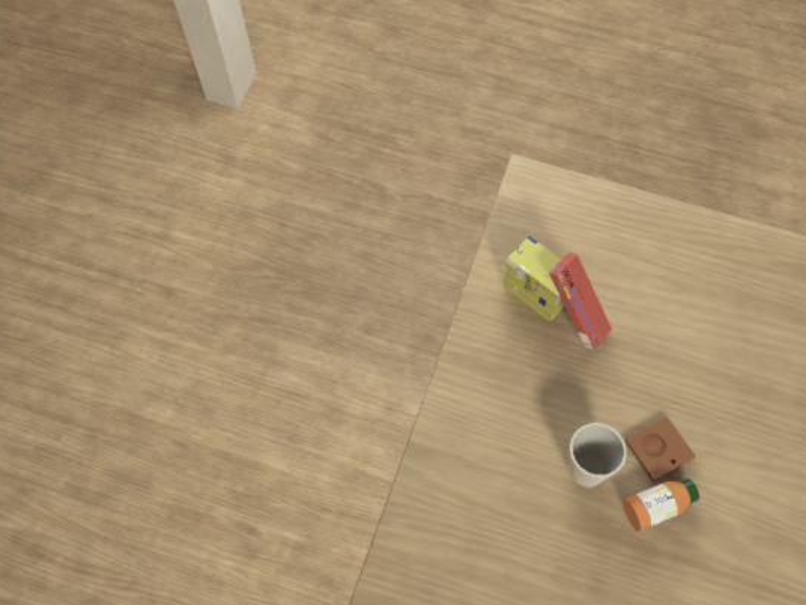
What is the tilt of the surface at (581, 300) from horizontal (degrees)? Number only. 54
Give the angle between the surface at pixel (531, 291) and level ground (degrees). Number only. 90
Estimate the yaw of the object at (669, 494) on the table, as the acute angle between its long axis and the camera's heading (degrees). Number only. 70
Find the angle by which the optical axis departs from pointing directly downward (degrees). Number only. 27
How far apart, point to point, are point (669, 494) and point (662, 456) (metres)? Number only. 0.066
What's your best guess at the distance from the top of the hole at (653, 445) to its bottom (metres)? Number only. 0.006
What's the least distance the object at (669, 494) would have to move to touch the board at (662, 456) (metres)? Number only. 0.011
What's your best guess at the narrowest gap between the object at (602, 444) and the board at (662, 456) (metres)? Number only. 0.038
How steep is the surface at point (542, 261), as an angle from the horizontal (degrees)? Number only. 0
